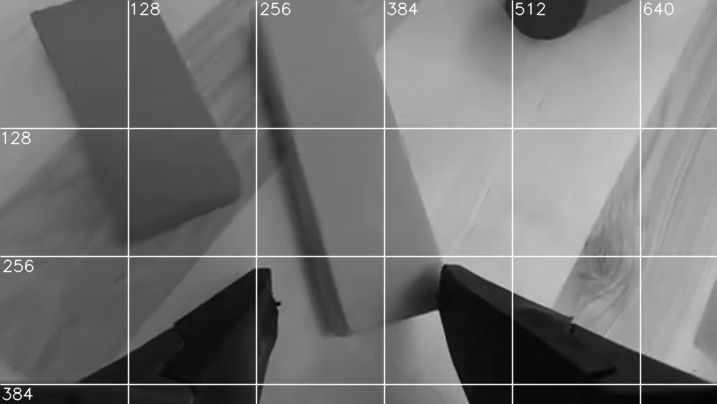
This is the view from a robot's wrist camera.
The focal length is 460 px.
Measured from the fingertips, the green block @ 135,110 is 0.069 meters away.
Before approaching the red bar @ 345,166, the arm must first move 0.004 meters left and 0.026 meters up.
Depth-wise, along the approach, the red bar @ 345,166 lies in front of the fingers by 0.014 meters.
